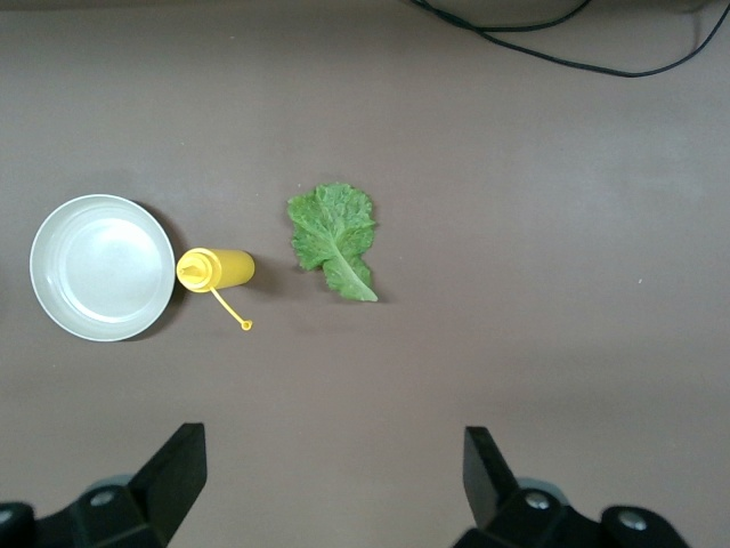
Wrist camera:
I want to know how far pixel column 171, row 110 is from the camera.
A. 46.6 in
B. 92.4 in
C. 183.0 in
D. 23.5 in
D.
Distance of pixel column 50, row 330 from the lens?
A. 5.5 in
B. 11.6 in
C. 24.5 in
C.
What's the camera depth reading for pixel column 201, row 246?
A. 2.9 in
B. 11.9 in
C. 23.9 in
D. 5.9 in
C.
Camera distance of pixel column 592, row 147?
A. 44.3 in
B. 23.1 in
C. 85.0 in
B.
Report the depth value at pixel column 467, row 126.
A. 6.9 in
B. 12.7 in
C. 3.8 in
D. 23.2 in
D.
